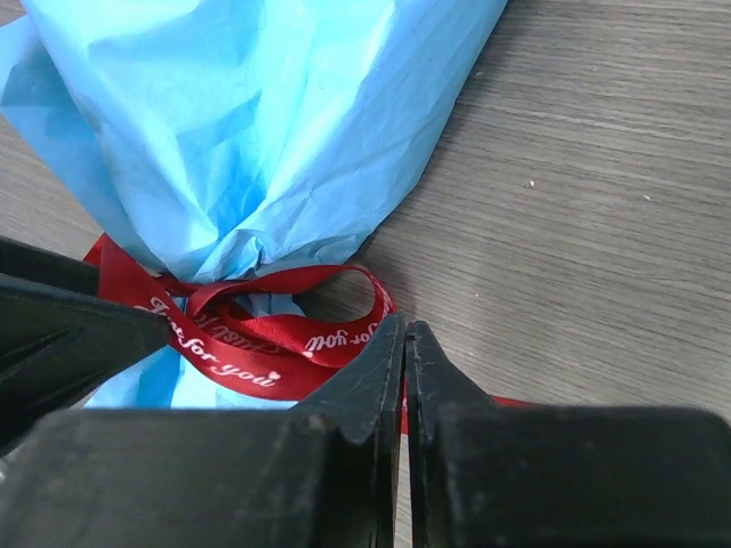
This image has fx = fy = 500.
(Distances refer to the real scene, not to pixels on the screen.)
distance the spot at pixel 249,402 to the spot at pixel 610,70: 20.1 centimetres.
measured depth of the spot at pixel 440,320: 22.3 centimetres.
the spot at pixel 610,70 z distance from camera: 18.4 centimetres.
